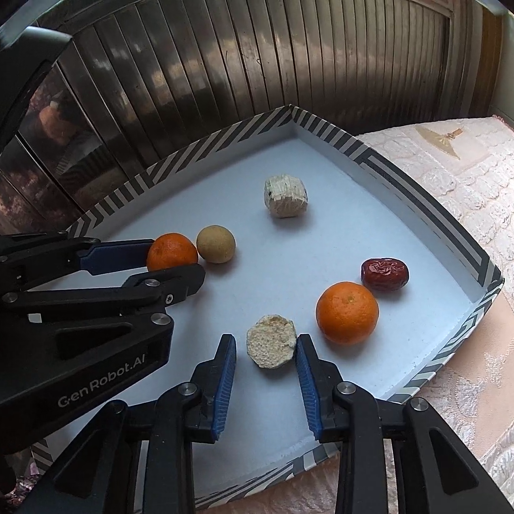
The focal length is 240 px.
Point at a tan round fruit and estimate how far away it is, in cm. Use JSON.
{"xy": [216, 243], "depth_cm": 14.4}
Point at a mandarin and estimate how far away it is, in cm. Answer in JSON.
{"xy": [348, 311], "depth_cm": 10.6}
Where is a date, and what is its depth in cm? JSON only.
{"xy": [378, 273], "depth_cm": 12.2}
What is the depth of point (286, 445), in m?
0.105
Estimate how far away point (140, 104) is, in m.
0.183
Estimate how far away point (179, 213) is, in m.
0.189
